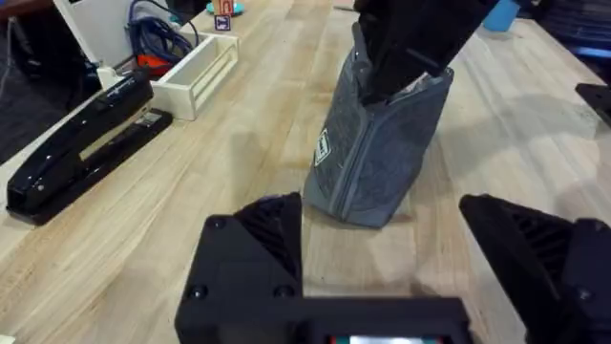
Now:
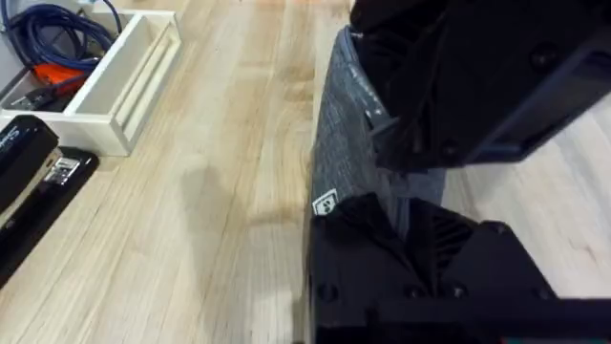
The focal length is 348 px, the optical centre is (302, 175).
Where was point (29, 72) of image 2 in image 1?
[134, 58]
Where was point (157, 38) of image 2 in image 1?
[221, 54]
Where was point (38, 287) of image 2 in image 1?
[125, 183]
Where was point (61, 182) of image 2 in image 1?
[147, 125]
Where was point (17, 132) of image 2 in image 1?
[133, 81]
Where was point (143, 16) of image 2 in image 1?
[215, 37]
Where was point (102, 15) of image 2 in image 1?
[186, 34]
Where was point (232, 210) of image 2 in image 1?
[266, 158]
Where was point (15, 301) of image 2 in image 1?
[109, 188]
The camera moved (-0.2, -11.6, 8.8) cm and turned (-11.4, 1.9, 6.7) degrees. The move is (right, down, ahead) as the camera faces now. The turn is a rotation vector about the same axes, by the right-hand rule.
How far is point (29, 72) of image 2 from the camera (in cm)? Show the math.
In image 1: (134, 58)
Lens distortion: small
Corrected for the turn = (134, 58) rotated by (11.4, -1.9, -6.7) degrees = (85, -4)
Shift in y = -4 − 72 = -76 px
Pixels from centre = -4 − 175 = -179 px
Depth = (focal length × move down − pixels from centre × move ahead) / shift = (348 × (-11.6) − (-179) × 8.8) / (-76) = (-4036.8 − (-1575.2)) / (-76) = -2461.6 / (-76) = 32.4 cm
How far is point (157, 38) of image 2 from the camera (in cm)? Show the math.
In image 1: (221, 54)
Lens distortion: small
Corrected for the turn = (221, 54) rotated by (11.4, -1.9, -6.7) degrees = (181, -19)
Shift in y = -19 − 38 = -57 px
Pixels from centre = -19 − 175 = -194 px
Depth = (focal length × move down − pixels from centre × move ahead) / shift = (348 × (-11.6) − (-194) × 8.8) / (-57) = (-4036.8 − (-1707.2)) / (-57) = -2329.6 / (-57) = 40.9 cm
